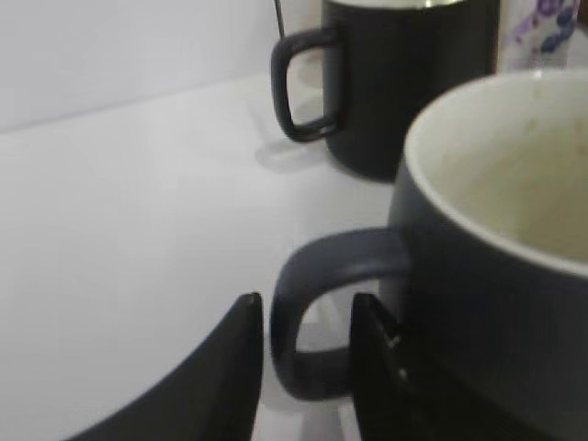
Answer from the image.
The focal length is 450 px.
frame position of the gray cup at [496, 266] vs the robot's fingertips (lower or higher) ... higher
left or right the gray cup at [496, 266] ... right
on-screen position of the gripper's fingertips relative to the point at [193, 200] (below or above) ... below
